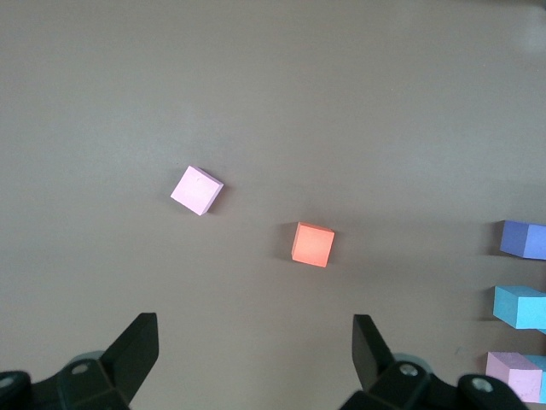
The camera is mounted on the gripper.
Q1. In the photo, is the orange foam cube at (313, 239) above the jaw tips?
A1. yes

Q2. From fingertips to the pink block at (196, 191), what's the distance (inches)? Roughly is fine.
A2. 17

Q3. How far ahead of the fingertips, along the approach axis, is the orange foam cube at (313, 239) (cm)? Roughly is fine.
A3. 40

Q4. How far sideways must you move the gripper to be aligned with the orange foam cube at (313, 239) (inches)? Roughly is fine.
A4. 3 right

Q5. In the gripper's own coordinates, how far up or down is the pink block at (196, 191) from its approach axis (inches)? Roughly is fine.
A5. 2 up

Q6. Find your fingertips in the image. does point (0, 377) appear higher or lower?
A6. lower

